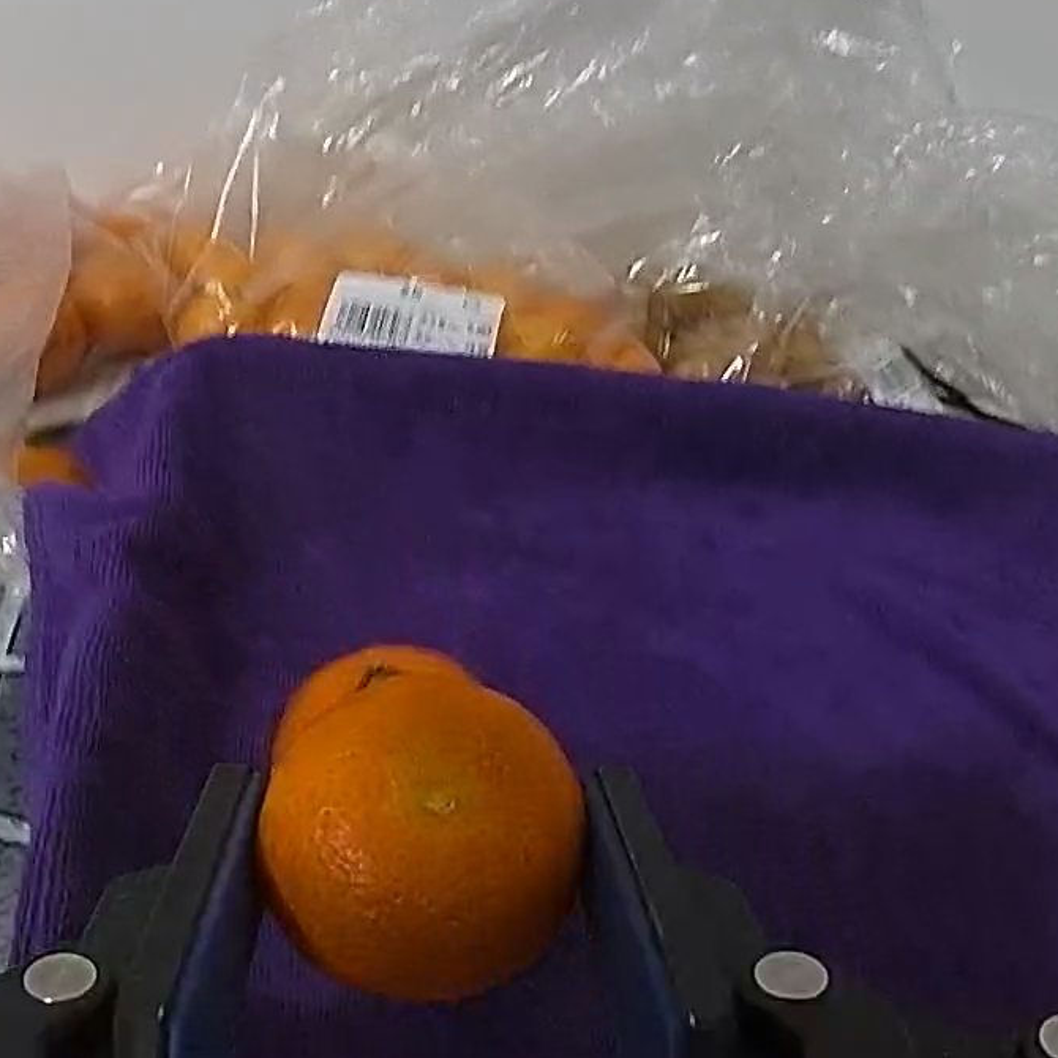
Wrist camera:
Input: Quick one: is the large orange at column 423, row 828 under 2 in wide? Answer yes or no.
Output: yes
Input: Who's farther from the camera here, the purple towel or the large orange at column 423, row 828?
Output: the purple towel
